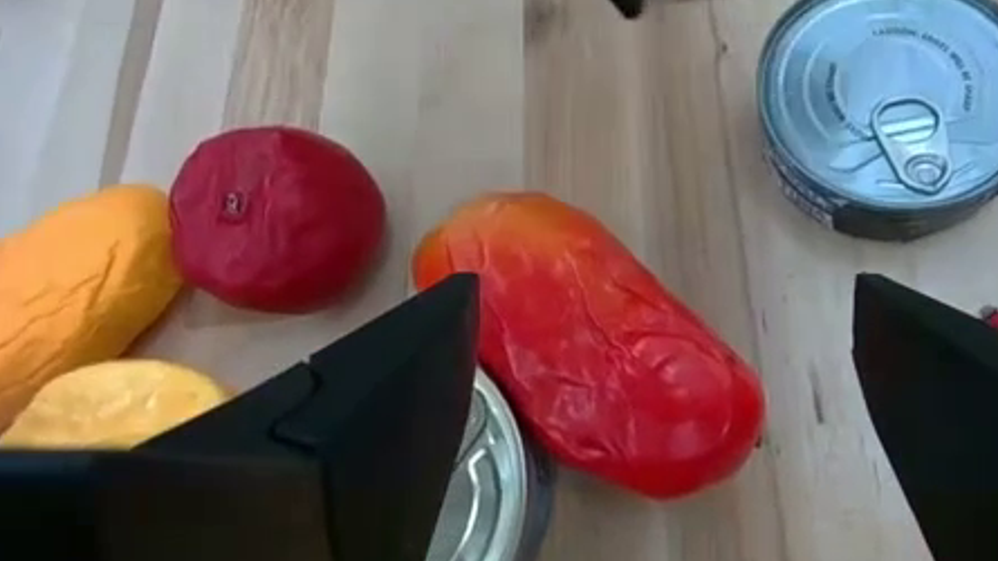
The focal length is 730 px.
the mango at column 586, row 342 how wide
Use a full sentence.
Side to side, the width of the mango at column 586, row 342 is about 5.2cm.
Say which is nearer to the lens: the mango at column 586, row 342 or the can at column 898, row 97. Use a full sentence.
Between the mango at column 586, row 342 and the can at column 898, row 97, the lens is nearest to the mango.
I want to know how far the can at column 898, row 97 is from the mango at column 586, row 342. Use a full sentence.
The segment joining the can at column 898, row 97 and the mango at column 586, row 342 has a length of 12.1cm.
What's the physical length of the mango at column 586, row 342? Use a full sentence.
The physical length of the mango at column 586, row 342 comes to roughly 10.6cm.
